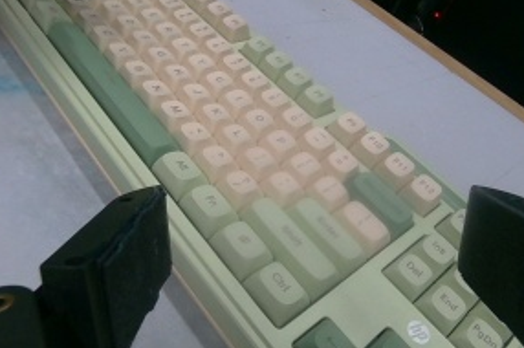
Vertically in the image, from the keyboard at (317, 218) to the Ctrl key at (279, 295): up or down? Return JSON. -> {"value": "down"}
Is the width of the Ctrl key too great for fingers that open to 3 cm? Return JSON. -> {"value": false}
